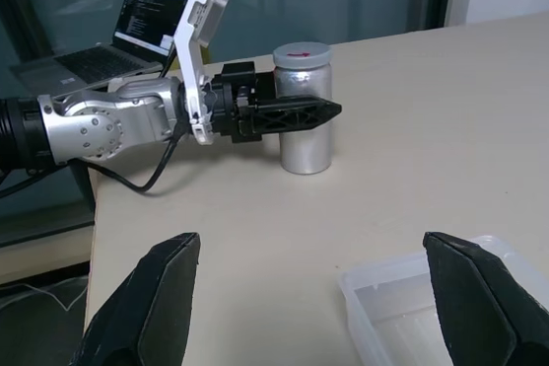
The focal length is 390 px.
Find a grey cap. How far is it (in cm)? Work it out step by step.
Position in the image: (308, 55)
Endpoints: (273, 56), (331, 56)
Size in the image = 331 − 273 = 58 px
Actual size ≈ 5.1 cm
Depth = focal length × actual size / size in the image = 390 × 5.1 / 58 = 34.3 cm
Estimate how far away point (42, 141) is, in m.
0.307
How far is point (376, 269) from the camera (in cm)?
23.7
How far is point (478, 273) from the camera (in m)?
0.094
